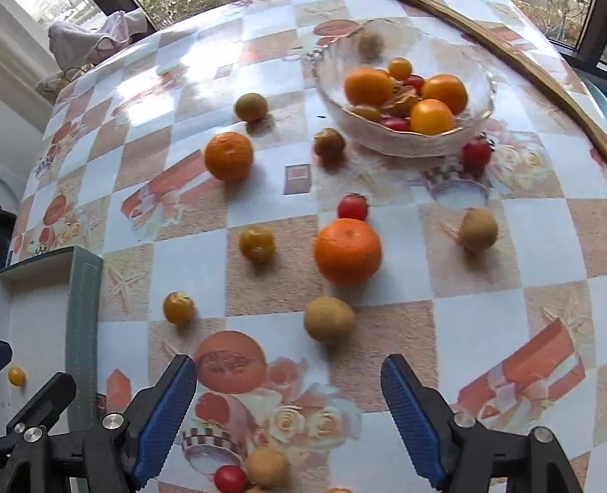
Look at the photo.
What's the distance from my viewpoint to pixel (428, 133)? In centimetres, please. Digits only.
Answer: 17.5
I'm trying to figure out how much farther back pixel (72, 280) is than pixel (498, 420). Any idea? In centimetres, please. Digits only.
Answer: 5.5
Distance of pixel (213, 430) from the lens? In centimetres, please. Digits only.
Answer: 16.5
